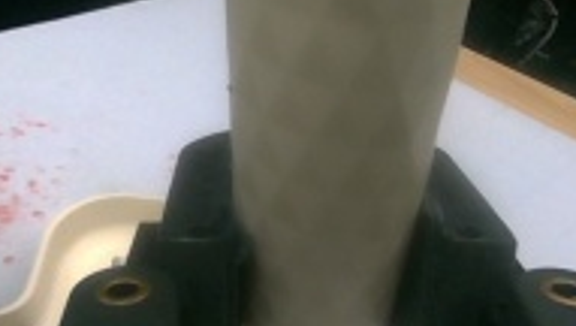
Q1. Estimate depth: the point at (28, 16). Answer in centimeters. Roughly is fine.
A1. 113

Q2. Work out how far the point at (294, 318) is from the camera's viewpoint. Answer in centimeters. Roughly is fine.
A2. 9

Q3. How far is the point at (64, 152) from me, looking through this camera in centimeters? Roughly is fine.
A3. 35

Q4. What's the 3D distance the point at (64, 152) to the point at (294, 318) in centimeters? Roughly is fine.
A4. 30

Q5. From this vantage point, how far off is the point at (179, 55) in centimeters? Roughly is fine.
A5. 46

